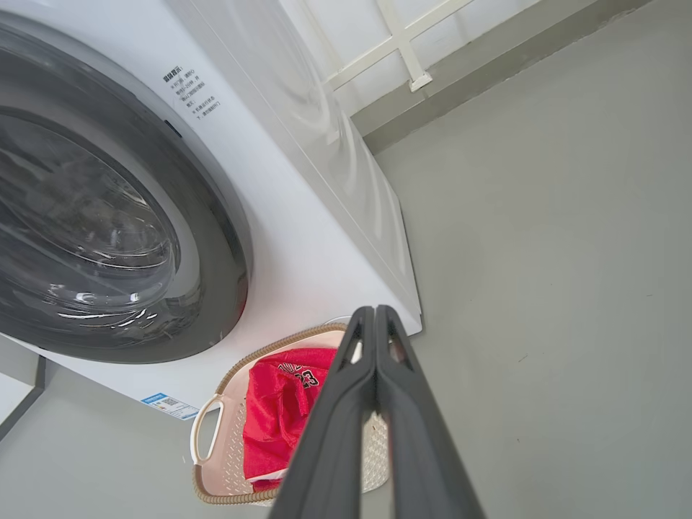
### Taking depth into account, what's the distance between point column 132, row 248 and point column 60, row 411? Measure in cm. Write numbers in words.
One hundred fifteen centimetres.

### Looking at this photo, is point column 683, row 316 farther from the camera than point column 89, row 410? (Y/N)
N.

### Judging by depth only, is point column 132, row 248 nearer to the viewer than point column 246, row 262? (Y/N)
N.

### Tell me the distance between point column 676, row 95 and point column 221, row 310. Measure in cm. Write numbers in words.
Eighty-six centimetres.

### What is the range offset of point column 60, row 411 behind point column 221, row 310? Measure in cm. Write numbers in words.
Seventy-eight centimetres.

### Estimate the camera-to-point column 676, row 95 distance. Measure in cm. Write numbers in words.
Sixty centimetres.

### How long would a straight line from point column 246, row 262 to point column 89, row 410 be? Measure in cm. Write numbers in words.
One hundred eight centimetres.

